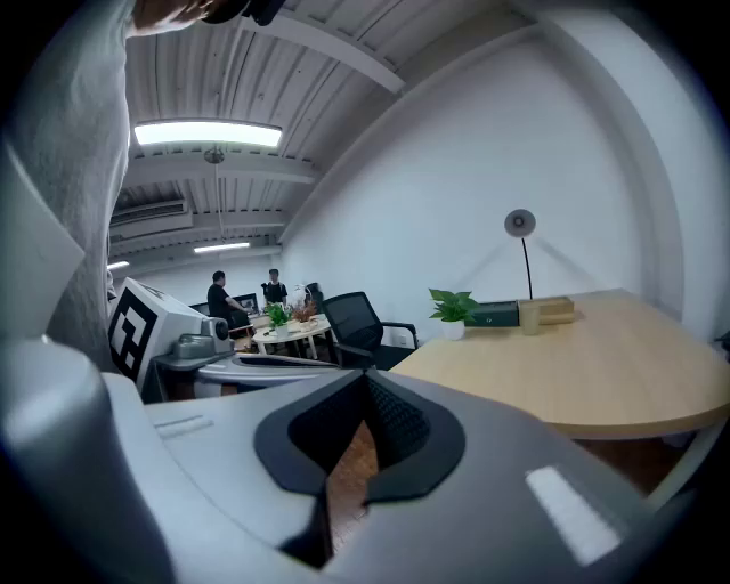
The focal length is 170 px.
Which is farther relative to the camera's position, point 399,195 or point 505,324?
point 399,195

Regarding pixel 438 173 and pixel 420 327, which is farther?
pixel 420 327

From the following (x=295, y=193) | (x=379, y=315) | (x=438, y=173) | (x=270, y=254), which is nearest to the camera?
(x=438, y=173)

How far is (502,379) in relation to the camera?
1.096 ft

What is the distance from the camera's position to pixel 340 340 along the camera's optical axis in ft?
3.85

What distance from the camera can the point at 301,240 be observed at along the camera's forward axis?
2.95 metres

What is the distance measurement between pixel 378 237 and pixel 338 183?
0.97 m

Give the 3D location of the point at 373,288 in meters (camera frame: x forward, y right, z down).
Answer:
(1.858, 0.085, -0.006)

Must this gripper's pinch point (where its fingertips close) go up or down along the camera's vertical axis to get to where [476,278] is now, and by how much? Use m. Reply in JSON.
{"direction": "up", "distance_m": 0.120}

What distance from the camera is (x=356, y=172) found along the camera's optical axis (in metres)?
1.69

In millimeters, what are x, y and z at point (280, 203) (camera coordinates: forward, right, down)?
(2875, -1620, -1608)

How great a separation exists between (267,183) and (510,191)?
2973 millimetres

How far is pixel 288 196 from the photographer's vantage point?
9.018 feet

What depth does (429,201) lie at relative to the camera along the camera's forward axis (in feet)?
3.97

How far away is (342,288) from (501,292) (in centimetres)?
178.0

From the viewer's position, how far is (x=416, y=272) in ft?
4.68

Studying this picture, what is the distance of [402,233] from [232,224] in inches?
119.59

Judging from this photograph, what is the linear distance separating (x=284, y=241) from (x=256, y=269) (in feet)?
3.46

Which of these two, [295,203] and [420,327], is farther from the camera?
[295,203]

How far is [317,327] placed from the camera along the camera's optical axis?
4.307 ft

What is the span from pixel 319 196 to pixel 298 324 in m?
1.89

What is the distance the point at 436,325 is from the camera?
1.37 m

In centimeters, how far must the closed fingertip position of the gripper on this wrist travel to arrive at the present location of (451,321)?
63.1

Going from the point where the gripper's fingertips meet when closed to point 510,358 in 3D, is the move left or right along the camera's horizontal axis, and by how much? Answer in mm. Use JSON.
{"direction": "right", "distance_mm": 431}

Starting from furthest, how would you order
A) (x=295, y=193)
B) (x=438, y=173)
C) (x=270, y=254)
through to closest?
1. (x=270, y=254)
2. (x=295, y=193)
3. (x=438, y=173)

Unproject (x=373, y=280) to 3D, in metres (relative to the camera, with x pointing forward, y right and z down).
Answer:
(1.834, 0.084, -0.091)

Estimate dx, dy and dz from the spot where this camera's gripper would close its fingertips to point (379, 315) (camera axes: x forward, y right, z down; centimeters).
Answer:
(176.5, 15.6, 24.2)
